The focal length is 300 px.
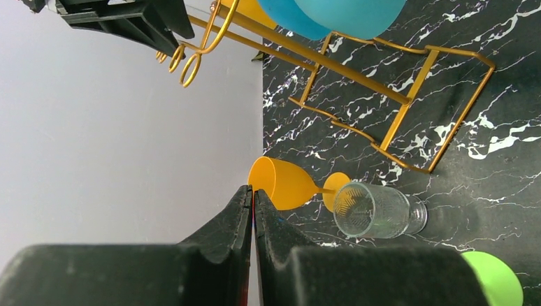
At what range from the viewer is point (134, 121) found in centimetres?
66.0

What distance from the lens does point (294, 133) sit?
70.5 centimetres

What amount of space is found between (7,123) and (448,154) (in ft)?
2.407

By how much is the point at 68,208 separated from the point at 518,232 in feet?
2.242

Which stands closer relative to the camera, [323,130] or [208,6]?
[323,130]

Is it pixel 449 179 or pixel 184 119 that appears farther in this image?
pixel 184 119

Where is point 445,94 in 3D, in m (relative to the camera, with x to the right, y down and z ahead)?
(0.238, -0.079, 0.420)

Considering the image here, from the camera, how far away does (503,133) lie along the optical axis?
35.6 centimetres

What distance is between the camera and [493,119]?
1.205ft

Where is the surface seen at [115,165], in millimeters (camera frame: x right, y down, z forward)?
(-325, 26, 615)

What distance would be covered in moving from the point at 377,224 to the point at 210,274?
34.7 centimetres

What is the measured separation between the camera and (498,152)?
35.7 centimetres

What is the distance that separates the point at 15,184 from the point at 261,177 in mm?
443

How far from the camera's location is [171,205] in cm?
65.4

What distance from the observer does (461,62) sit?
1.343ft

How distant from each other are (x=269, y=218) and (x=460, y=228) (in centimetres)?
36.7

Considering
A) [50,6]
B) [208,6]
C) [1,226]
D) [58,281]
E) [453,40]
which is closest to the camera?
[58,281]

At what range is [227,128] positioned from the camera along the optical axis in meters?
0.785

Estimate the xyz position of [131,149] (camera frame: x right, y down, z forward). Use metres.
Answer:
(-0.303, -0.007, 0.640)

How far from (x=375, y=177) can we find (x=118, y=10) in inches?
16.48

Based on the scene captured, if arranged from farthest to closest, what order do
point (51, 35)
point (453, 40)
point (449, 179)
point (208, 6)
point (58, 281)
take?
point (208, 6)
point (51, 35)
point (453, 40)
point (449, 179)
point (58, 281)

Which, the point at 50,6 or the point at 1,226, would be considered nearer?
the point at 50,6

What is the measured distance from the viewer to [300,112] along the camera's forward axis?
0.701 m
